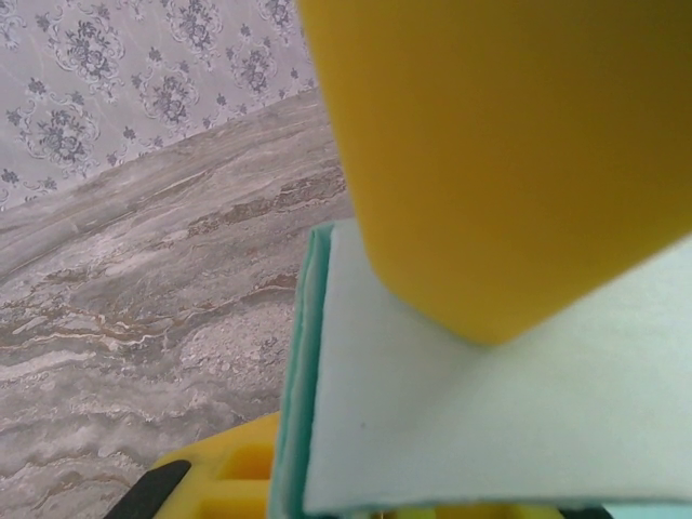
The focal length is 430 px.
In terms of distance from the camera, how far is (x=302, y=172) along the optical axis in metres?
0.336

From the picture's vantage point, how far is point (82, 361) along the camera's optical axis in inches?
7.72

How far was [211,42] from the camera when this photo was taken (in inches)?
18.91

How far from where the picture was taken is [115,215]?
1.058ft

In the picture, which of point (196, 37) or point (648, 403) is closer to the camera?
point (648, 403)

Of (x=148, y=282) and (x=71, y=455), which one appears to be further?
(x=148, y=282)

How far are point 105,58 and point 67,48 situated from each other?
32 mm

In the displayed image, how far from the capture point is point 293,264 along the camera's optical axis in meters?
0.234

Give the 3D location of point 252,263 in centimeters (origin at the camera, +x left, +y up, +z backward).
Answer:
(5.6, -0.2, -24.1)

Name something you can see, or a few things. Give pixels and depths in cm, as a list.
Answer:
- card wall (487, 422): 5.5 cm

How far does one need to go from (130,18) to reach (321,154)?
0.830ft

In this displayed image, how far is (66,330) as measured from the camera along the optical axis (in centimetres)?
21.7

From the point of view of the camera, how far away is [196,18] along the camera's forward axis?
0.461m

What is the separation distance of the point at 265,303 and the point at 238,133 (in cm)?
28.8

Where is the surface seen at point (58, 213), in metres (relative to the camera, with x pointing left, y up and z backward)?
(0.239, 0.038, -0.343)

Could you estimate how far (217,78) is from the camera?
499 mm

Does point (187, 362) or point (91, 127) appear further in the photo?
point (91, 127)

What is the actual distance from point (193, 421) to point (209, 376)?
0.068ft
